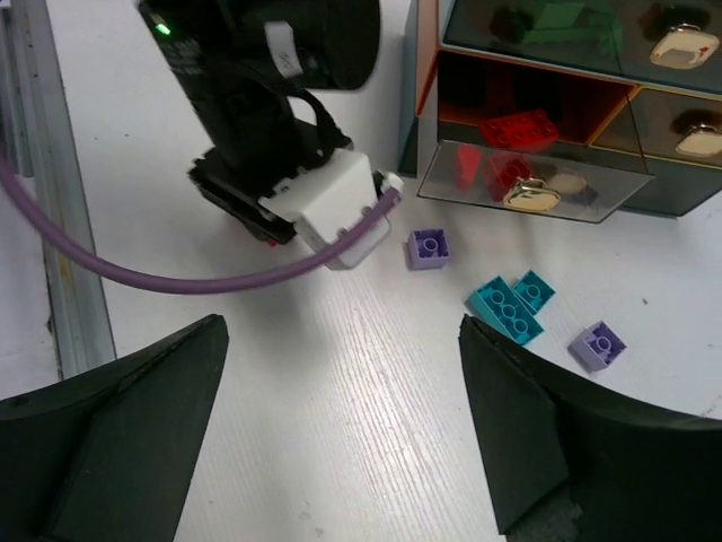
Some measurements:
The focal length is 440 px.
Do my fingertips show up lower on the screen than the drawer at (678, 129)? Yes.
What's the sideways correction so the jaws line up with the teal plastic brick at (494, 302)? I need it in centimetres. Approximately 12.9 centimetres right.
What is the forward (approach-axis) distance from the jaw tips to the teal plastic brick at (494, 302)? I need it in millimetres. I'd say 161 millimetres.
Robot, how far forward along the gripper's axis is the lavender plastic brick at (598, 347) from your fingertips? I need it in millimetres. 119 millimetres.
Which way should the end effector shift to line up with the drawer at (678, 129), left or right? The answer is right.
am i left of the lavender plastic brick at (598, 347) Yes
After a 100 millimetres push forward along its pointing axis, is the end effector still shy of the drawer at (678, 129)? Yes
